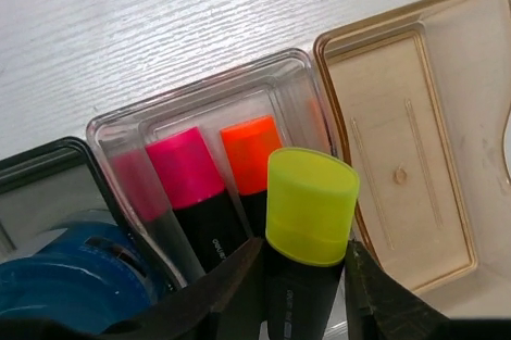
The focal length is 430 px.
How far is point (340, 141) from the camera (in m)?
0.162
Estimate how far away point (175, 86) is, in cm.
20.1
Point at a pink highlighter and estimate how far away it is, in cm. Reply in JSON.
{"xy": [185, 167], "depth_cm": 19.5}
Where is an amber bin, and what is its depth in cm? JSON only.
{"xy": [437, 154], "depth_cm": 24.1}
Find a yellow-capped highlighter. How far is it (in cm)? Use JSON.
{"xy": [309, 222], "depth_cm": 12.5}
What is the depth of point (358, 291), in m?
0.101
